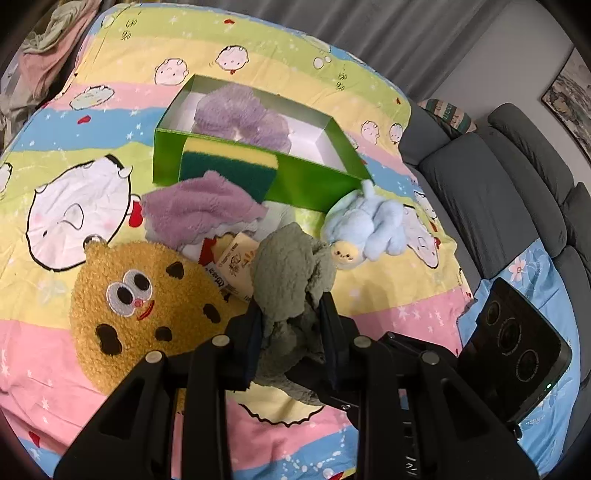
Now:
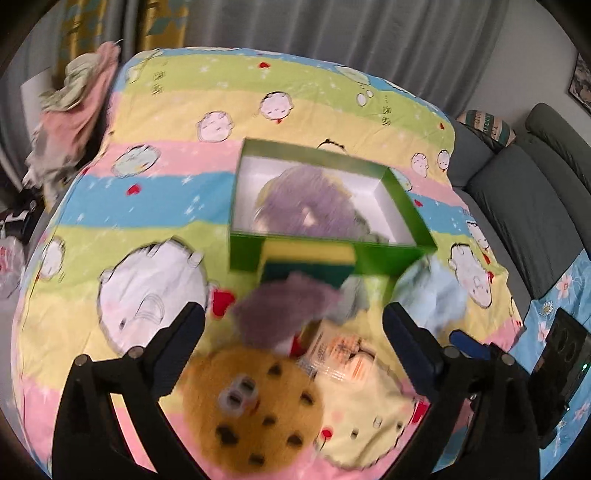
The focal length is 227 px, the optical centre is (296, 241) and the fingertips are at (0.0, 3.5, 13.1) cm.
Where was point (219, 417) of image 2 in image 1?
[103, 313]
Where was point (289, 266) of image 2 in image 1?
[207, 164]
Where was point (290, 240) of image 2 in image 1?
[211, 140]
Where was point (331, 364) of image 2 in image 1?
[243, 279]
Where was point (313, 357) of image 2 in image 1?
[223, 267]
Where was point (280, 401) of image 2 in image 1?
[178, 310]
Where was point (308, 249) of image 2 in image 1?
[229, 149]
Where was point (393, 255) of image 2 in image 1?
[323, 184]
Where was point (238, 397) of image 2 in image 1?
[129, 293]
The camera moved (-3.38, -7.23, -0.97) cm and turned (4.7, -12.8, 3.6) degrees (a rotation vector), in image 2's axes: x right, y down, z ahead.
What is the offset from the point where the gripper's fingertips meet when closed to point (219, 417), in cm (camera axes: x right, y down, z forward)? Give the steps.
Match in image 1: (103, 313)
Lens distortion: too large to triangulate
Depth by eye: about 12.5 cm
Right of the camera: about -5.8 cm
Down from the camera: about 13.3 cm
Offset = (right, down, depth) - fingertips = (-5.8, 13.3, 12.5) - (0.0, 3.5, 13.1) = (-5.8, 9.8, -0.6) cm
Would the fingertips close on that exact spot? no
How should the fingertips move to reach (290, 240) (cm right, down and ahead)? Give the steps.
Match in image 1: (211, 140)
Lens distortion: too large to triangulate
Depth by eye: about 21.4 cm
Right of the camera = (x - centre x) * depth / focal length = (290 - 296) * 21.4 / 227 = -0.6 cm
Down from the camera = (y - centre y) * depth / focal length = (240 - 241) * 21.4 / 227 = -0.1 cm
Offset = (right, down, depth) - fingertips = (-0.6, -0.1, 21.4) - (0.0, 3.5, 13.1) = (-0.6, -3.6, 8.3) cm
Would the fingertips close on that exact spot? no
